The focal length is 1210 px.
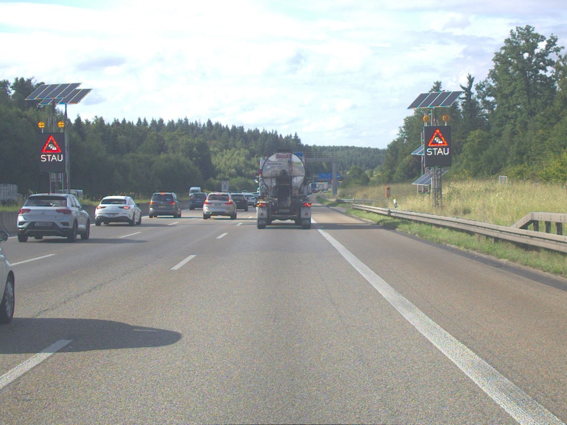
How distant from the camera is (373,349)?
495 inches

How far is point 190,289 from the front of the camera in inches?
799

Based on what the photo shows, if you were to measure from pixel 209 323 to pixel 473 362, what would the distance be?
15.1 feet

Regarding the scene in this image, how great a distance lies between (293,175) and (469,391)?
44805mm

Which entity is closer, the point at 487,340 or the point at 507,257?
the point at 487,340

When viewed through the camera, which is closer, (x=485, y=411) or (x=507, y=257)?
(x=485, y=411)

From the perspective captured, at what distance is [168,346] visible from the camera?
41.9 ft

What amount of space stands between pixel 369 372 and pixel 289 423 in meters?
2.65

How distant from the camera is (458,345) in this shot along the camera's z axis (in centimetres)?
1287

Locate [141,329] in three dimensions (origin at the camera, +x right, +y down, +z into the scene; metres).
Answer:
(-1.68, 1.38, 14.45)

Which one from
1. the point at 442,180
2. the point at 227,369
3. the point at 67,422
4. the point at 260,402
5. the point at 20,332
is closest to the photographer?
the point at 67,422

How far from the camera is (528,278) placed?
23.9 m

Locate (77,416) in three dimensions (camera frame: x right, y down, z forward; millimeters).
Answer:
(-1459, 1433, 8601)

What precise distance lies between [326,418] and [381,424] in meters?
0.39

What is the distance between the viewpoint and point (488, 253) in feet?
105

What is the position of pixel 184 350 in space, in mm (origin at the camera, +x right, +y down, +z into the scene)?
(-1016, 1399, 12426)

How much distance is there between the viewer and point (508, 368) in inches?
436

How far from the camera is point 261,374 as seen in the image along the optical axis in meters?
10.7

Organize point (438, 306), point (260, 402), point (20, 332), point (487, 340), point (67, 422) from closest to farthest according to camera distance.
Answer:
point (67, 422), point (260, 402), point (487, 340), point (20, 332), point (438, 306)

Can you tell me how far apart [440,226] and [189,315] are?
114 ft

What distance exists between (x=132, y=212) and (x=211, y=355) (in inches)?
1751

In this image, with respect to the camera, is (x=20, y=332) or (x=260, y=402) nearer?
(x=260, y=402)

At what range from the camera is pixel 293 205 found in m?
53.7
